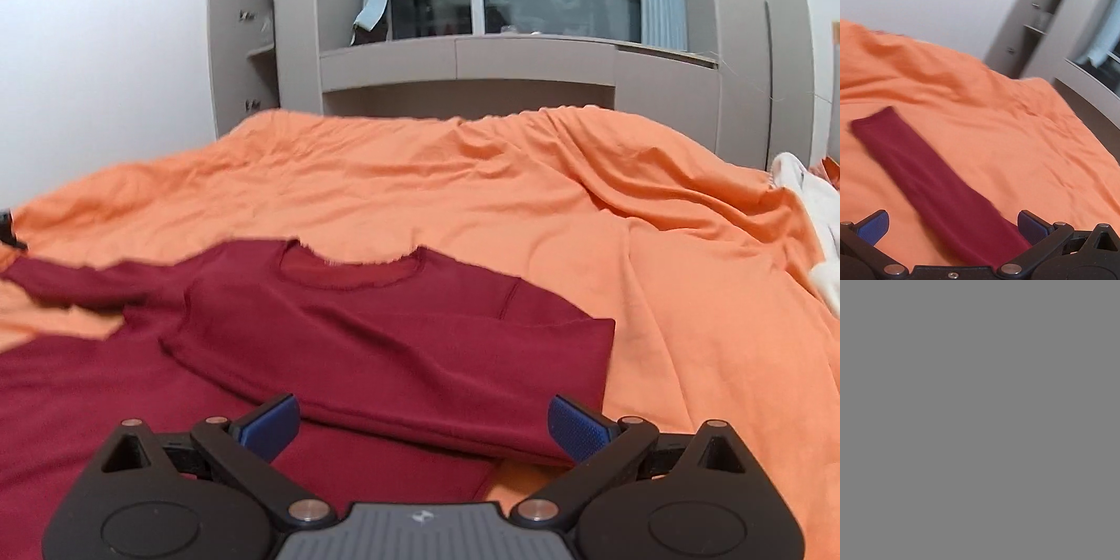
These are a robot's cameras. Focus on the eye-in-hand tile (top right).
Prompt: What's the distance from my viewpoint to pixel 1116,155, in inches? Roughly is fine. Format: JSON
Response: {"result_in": 58}

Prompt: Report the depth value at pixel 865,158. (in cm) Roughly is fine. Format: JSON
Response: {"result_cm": 20}

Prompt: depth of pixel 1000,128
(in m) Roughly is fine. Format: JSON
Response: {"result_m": 0.55}

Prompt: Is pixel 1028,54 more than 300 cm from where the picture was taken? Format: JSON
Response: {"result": false}

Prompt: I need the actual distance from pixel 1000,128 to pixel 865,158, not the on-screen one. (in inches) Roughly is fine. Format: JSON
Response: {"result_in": 16}

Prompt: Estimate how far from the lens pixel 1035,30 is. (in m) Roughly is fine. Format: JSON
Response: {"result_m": 1.68}

